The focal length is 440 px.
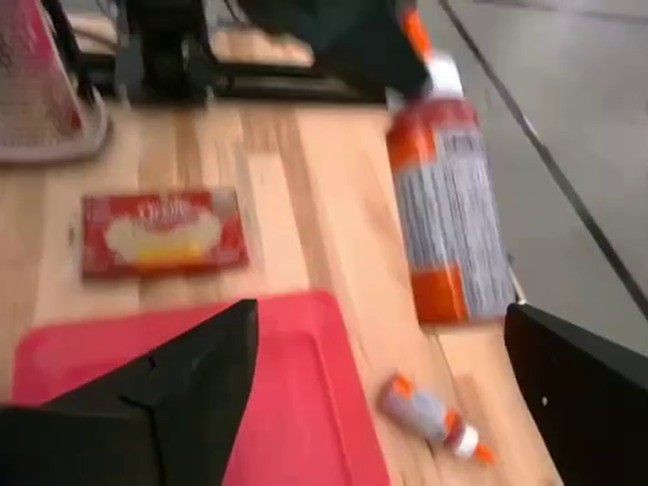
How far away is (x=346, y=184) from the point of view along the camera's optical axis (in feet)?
1.942

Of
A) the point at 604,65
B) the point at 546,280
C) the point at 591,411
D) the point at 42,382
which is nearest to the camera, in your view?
the point at 591,411

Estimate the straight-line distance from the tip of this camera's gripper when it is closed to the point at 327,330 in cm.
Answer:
31.3

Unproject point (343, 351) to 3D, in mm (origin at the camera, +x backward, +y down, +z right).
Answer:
(-387, 96, 18)

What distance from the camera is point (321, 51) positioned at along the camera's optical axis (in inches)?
6.25

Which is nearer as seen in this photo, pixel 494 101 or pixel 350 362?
pixel 350 362

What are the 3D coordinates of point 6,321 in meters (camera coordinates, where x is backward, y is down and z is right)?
(-0.402, 0.071, -0.284)

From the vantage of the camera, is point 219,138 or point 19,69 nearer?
point 19,69

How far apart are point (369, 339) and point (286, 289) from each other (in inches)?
4.09

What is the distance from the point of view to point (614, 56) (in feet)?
10.166

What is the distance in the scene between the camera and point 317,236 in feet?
1.741

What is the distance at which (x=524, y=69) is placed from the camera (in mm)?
2728

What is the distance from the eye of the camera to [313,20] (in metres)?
0.157

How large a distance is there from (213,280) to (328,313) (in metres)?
0.138

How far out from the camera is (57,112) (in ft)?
1.566

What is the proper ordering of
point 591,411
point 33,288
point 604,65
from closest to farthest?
point 591,411, point 33,288, point 604,65

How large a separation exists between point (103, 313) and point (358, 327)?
25.2cm

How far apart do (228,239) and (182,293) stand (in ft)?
0.250

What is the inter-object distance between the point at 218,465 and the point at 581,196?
244.1 cm

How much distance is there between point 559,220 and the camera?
6.544 ft

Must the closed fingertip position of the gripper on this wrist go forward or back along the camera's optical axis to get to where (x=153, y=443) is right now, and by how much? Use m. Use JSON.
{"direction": "back", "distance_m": 0.049}

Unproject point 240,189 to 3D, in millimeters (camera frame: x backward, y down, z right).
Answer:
(-549, -66, -102)

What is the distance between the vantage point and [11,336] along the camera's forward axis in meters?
0.397

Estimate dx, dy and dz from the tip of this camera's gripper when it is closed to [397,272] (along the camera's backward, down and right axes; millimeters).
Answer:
(-418, 16, 73)

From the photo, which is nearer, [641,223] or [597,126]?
[641,223]

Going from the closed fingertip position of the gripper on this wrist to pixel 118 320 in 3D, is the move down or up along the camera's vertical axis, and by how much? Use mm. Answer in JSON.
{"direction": "down", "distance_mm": 44}

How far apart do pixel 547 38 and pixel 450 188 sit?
3.598 meters
